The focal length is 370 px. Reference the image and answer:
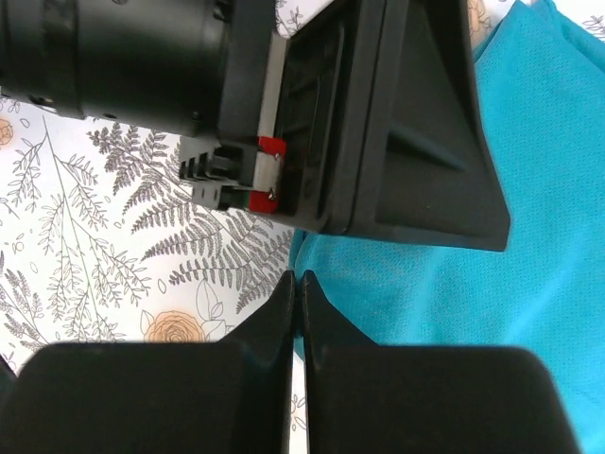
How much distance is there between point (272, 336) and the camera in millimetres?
83

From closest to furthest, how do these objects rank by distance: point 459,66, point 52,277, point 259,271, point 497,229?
point 459,66 → point 497,229 → point 259,271 → point 52,277

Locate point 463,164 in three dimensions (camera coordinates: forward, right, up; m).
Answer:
(0.109, 0.047, 0.020)

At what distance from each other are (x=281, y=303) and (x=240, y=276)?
11.7cm

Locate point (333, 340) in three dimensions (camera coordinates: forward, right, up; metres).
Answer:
(0.080, 0.007, -0.024)

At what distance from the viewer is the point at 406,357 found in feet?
0.109

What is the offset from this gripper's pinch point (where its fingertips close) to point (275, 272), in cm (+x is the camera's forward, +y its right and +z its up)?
(6.6, -1.4, -0.5)

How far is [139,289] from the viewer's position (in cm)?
23.0

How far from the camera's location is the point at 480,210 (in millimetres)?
116

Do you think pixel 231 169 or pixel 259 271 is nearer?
pixel 231 169

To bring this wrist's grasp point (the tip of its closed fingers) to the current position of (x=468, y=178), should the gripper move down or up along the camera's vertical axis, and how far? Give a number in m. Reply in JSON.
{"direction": "up", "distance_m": 0.035}

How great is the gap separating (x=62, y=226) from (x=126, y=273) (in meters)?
0.051

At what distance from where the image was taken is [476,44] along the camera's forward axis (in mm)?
186

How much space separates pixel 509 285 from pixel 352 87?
13.9 cm

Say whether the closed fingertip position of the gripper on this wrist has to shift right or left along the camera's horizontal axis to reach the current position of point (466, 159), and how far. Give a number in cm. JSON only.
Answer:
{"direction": "right", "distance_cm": 5.0}

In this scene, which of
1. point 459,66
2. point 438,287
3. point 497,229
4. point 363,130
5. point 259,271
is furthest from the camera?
point 259,271

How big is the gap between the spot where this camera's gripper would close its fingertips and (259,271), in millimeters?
72

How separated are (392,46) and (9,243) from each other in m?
0.271

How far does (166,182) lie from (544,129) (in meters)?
0.198

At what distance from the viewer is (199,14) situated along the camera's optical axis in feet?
0.296

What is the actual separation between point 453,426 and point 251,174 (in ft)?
0.229

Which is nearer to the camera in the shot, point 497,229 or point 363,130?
point 363,130

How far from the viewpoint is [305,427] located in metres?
0.063

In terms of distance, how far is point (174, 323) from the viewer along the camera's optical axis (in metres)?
0.229

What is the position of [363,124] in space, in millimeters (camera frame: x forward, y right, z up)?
(73, 12, 21)

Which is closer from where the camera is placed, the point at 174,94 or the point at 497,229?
the point at 174,94

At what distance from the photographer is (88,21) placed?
0.274 feet
